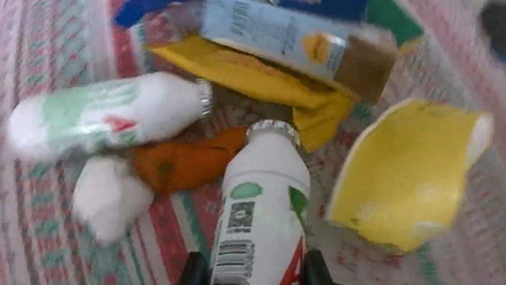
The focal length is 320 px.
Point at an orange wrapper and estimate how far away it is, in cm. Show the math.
Position in the image: (184, 163)
Opposite edges: (184, 137), (195, 189)
Apparent span = √((195 − 184)² + (189 − 137)²) = 53 px
Actual span ≈ 2.9 cm
Depth = focal length × actual span / apparent span = 320 × 2.9 / 53 = 17.5 cm
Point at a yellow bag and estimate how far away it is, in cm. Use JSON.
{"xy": [267, 72], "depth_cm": 17.0}
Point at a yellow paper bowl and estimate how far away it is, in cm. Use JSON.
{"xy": [407, 170], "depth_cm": 14.7}
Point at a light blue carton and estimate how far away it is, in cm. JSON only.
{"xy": [283, 35], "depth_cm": 16.3}
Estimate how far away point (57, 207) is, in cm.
15.6
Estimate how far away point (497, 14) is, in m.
0.061
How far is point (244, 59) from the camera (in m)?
0.174
